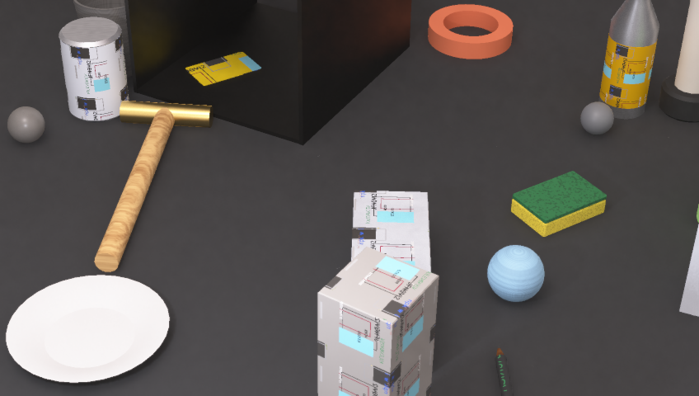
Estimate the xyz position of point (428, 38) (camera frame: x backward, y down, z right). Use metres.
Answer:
(-1.679, -0.220, 0.109)

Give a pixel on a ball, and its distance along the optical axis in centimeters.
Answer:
(25, 124), 142.5 centimeters

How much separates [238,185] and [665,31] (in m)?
0.69

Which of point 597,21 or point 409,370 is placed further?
point 597,21

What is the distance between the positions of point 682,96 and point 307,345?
61.5cm

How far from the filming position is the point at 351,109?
5.007 feet

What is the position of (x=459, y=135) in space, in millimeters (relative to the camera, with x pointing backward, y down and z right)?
(-1479, -76, 134)

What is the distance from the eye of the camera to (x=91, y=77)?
145.2 cm

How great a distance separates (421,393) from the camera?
0.99 m

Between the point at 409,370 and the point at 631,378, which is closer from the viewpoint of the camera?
the point at 409,370

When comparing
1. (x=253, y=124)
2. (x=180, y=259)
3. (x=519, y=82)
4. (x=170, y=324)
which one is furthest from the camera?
(x=519, y=82)

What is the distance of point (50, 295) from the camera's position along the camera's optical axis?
1.20 meters

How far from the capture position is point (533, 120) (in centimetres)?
151.1

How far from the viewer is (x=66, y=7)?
5.720 ft

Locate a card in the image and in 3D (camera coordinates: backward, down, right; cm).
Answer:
(222, 68), at (-159.3, -16.9, -16.6)

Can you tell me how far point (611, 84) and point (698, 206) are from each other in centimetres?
23.0

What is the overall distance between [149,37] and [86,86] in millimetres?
123

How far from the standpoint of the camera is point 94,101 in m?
1.47

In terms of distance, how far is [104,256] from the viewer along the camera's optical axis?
1243 millimetres
